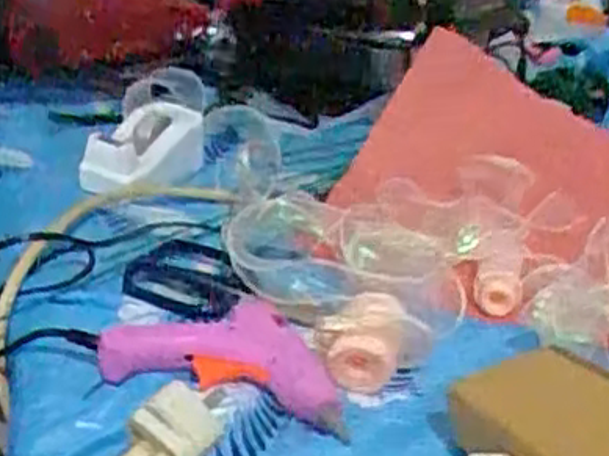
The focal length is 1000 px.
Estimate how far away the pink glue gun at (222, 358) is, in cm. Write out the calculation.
Endpoints: (98, 337), (342, 398)
True size ≈ 13.7 cm
Apparent size = sqrt((342 - 98)^2 + (398 - 337)^2) = 252 px
Depth = focal length * true size / apparent size = 1000 * 13.7 / 252 = 54.4 cm
